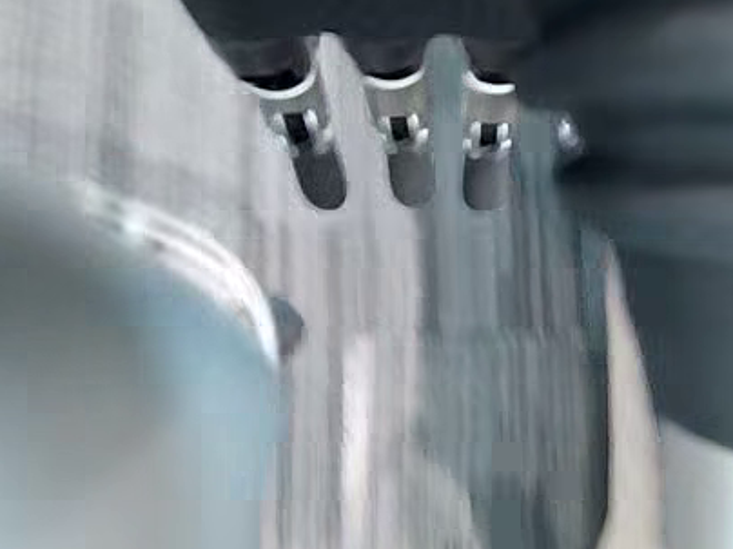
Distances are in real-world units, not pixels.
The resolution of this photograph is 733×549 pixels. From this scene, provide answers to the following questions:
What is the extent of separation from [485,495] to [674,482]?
0.586m

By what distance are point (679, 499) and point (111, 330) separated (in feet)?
0.385

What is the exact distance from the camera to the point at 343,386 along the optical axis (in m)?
0.586

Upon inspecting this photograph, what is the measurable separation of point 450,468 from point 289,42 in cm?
56.3

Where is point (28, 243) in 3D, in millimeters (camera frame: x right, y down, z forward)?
(-71, -7, 129)

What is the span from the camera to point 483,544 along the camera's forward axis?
23.75 inches

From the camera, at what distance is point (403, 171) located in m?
0.180

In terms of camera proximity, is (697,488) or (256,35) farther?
(256,35)

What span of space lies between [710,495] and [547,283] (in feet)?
1.942

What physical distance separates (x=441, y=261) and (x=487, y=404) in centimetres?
17.0

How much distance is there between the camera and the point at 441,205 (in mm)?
614

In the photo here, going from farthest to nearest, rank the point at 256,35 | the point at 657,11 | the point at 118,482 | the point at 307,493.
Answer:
the point at 307,493
the point at 118,482
the point at 256,35
the point at 657,11

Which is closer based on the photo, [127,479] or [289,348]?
[127,479]

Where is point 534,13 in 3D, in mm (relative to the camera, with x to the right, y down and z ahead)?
(19, -30, 61)

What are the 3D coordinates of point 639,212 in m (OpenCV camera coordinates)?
(0.030, -0.007, 0.057)

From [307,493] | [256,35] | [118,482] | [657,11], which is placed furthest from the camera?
[307,493]

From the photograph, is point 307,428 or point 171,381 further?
point 307,428

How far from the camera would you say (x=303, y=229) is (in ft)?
1.929

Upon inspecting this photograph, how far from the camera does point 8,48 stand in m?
0.549

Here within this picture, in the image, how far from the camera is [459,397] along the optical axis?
60.6cm

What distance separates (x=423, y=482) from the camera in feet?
1.950

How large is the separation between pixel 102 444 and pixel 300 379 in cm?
46.0

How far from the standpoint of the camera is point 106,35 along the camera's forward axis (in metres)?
0.565
